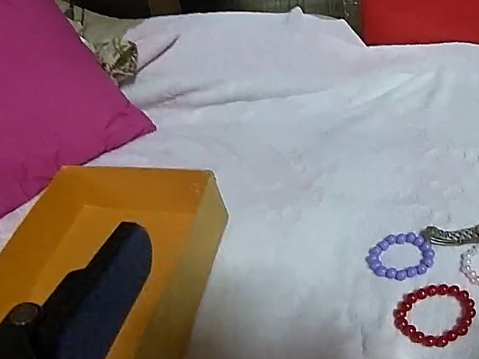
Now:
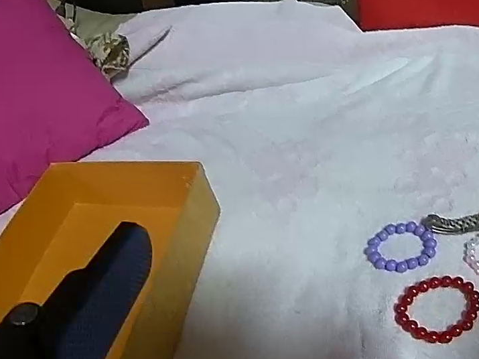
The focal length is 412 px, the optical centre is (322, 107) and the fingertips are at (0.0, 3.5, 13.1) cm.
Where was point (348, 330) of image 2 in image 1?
[349, 333]
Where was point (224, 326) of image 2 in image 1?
[230, 328]
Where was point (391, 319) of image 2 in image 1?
[391, 324]
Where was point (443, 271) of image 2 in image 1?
[440, 280]
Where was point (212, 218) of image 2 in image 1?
[221, 225]
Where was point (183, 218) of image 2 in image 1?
[194, 224]
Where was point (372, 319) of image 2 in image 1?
[372, 323]
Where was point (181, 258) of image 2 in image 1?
[190, 262]
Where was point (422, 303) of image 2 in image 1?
[420, 309]
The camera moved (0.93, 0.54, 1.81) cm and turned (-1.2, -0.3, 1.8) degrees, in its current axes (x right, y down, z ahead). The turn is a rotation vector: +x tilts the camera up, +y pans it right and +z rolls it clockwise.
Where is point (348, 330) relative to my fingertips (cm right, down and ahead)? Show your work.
Match in image 1: (349, 333)
Lens distortion: too large to triangulate
Depth by eye ≈ 27.4 cm
Right of the camera ≈ 1.9 cm
Down from the camera ≈ 16.5 cm
Offset = (right, down, depth) - fingertips = (1.9, 16.5, 27.4) - (0.0, 3.5, 13.1) = (1.9, 13.0, 14.3) cm
Would closing now pinch that exact spot? no
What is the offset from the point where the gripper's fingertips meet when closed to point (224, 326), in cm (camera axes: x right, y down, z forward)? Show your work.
Match in image 1: (230, 328)
Lens distortion: too large to triangulate
Depth by eye ≈ 28.4 cm
Right of the camera ≈ -7.7 cm
Down from the camera ≈ 17.1 cm
Offset = (right, down, depth) - fingertips = (-7.7, 17.1, 28.4) - (0.0, 3.5, 13.1) = (-7.7, 13.6, 15.3) cm
Would closing now pinch that exact spot? no
